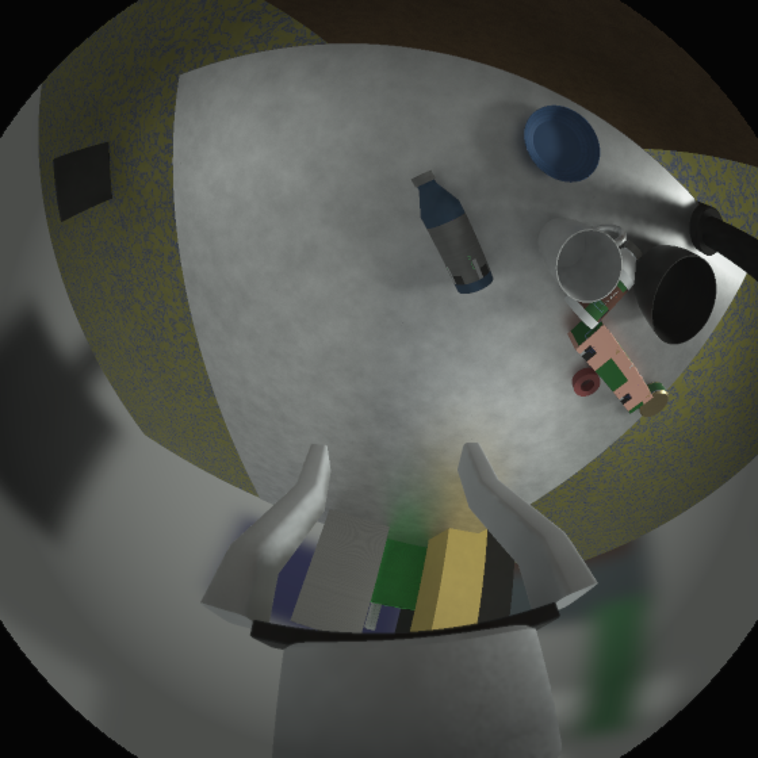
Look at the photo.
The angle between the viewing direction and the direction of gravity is 45 deg.
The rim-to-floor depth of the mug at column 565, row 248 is 10.4 cm.
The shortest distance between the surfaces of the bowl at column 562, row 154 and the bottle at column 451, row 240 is 11.8 cm.
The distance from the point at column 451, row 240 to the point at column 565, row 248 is 18.5 cm.
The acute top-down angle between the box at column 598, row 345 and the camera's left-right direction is 29 deg.
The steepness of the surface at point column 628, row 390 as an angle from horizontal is 0 deg.
